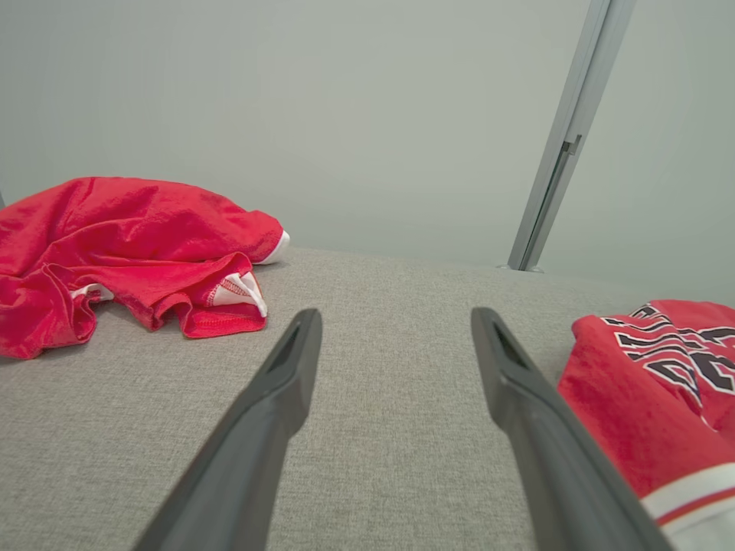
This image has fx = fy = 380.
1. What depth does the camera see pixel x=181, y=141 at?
Roughly 64.2 cm from the viewpoint.
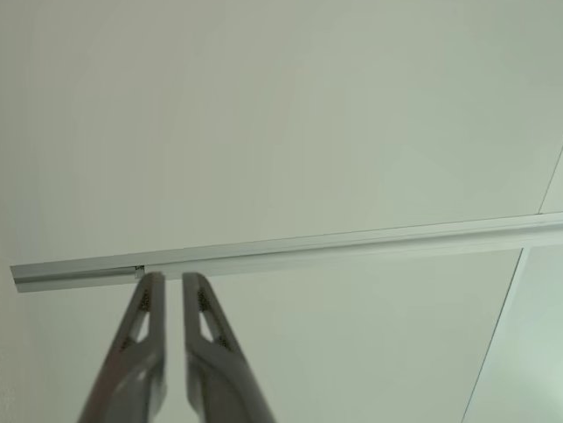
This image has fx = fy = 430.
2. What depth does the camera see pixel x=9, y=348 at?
Roughly 35.1 cm from the viewpoint.
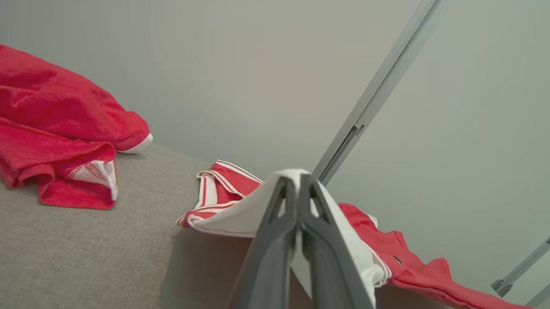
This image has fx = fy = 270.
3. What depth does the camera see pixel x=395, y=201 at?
Roughly 83.1 cm from the viewpoint.
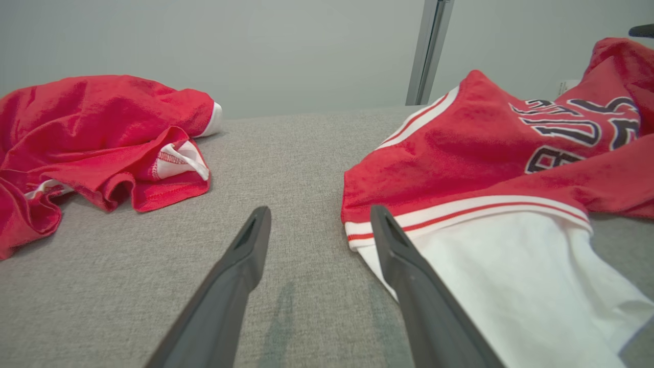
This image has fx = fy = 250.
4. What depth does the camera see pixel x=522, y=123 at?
Roughly 17.7 cm from the viewpoint.
